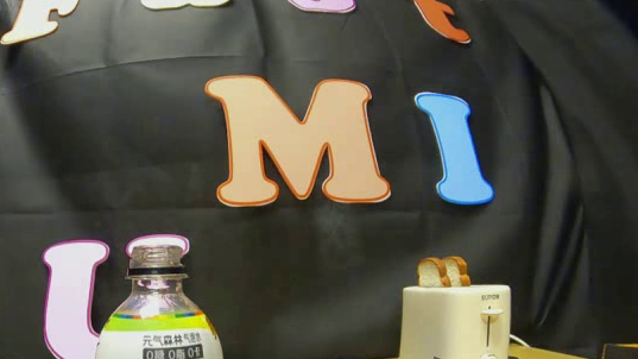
the point at (368, 102)/the point at (81, 213) closer to camera - the point at (81, 213)
the point at (31, 263) to the point at (90, 300) straight line - 139 millimetres
proximity winner the point at (90, 300) vs the point at (449, 177) - the point at (90, 300)
the point at (31, 263) z-depth - 510 millimetres
the point at (374, 77) camera distance - 845 millimetres
est. distance the point at (449, 177) to the point at (81, 213) - 760 millimetres
